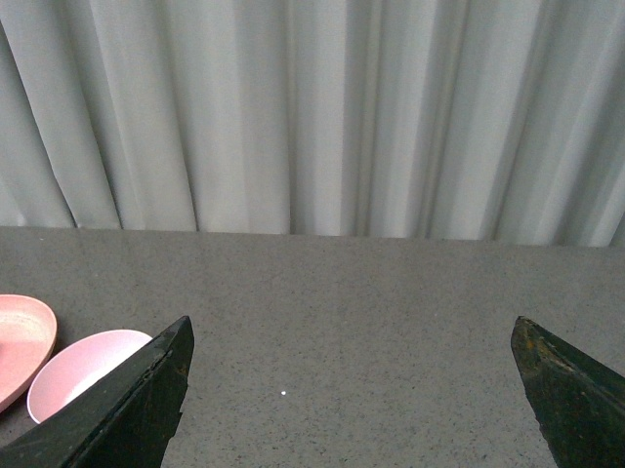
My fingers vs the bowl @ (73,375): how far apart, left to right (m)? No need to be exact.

left by 0.26 metres

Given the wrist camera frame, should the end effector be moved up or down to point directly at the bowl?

down

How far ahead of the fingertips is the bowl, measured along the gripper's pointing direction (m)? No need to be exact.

about 0.20 metres

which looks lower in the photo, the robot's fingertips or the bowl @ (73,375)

the bowl @ (73,375)

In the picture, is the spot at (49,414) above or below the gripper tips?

below

